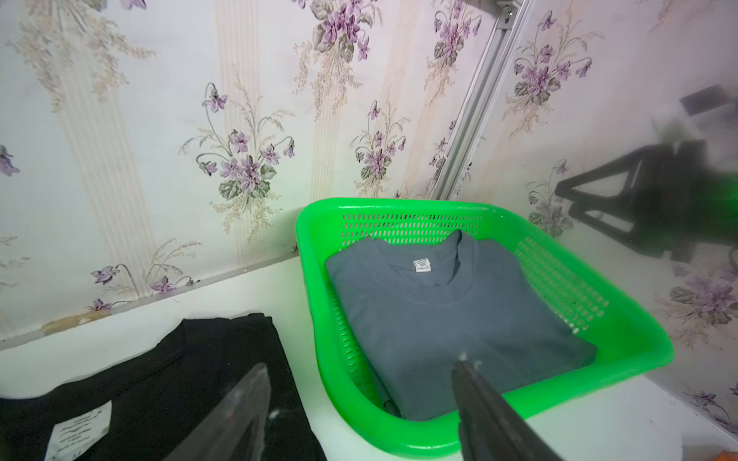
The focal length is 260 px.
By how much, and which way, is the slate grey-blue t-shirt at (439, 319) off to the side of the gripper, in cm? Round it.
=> 9 cm right.
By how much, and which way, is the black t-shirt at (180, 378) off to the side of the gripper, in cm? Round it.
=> 15 cm left.
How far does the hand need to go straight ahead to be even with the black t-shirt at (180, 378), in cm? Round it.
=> 7 cm.
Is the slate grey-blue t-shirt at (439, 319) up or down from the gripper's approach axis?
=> Down.
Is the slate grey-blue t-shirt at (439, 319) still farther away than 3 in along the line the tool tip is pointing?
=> Yes.
